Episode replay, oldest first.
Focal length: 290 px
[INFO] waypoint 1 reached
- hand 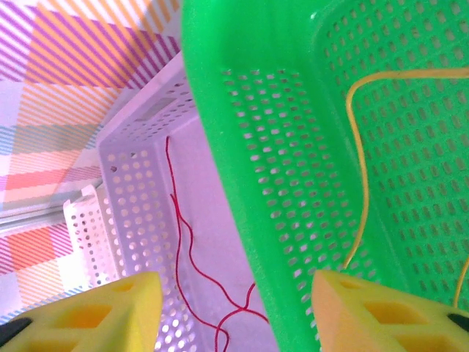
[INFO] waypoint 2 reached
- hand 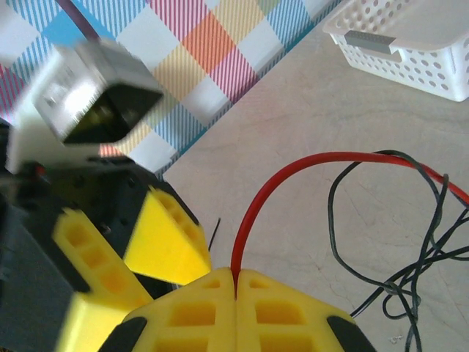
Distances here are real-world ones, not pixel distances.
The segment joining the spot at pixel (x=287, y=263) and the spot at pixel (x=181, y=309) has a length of twenty-seven centimetres.
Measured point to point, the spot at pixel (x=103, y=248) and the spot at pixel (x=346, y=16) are forty-five centimetres apart.
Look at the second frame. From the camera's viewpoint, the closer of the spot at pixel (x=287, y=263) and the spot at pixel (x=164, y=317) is the spot at pixel (x=164, y=317).
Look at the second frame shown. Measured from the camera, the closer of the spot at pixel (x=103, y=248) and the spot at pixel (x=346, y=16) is the spot at pixel (x=103, y=248).
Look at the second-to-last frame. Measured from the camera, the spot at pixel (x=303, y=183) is nineteen centimetres away.
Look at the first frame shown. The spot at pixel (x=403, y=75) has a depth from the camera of eighteen centimetres.
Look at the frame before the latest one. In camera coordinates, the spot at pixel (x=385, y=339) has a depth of six centimetres.
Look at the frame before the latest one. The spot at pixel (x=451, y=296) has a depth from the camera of eighteen centimetres.
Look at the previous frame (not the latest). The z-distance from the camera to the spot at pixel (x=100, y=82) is twenty-eight centimetres.
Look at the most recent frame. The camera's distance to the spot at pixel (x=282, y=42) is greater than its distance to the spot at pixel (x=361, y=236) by thirty-seven centimetres.
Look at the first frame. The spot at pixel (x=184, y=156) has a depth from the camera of thirty-seven centimetres.
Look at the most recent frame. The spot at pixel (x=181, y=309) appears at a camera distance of seven centimetres.
